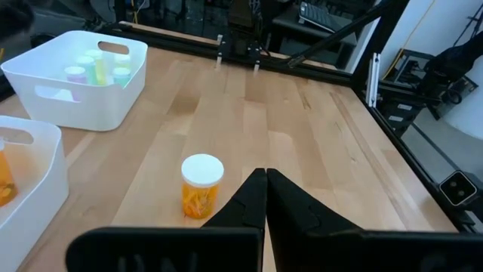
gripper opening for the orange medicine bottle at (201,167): 3.7 centimeters.
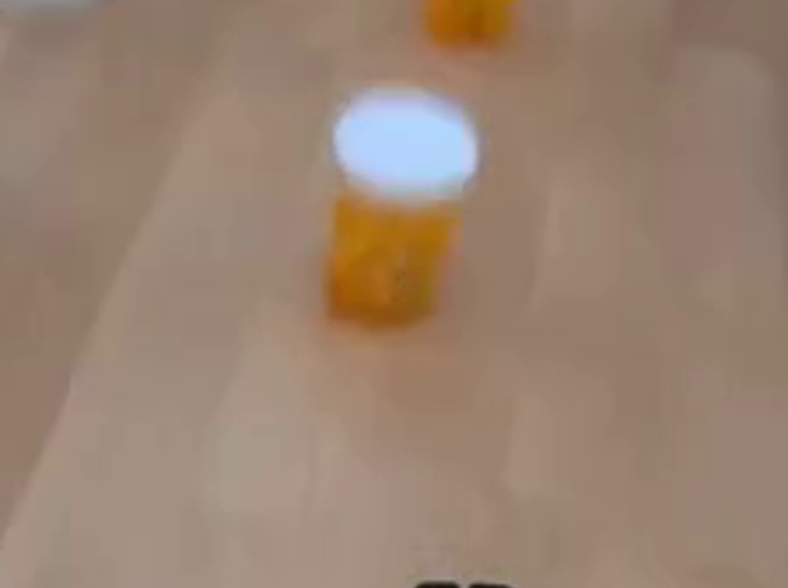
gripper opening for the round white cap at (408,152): 4.5 centimeters.
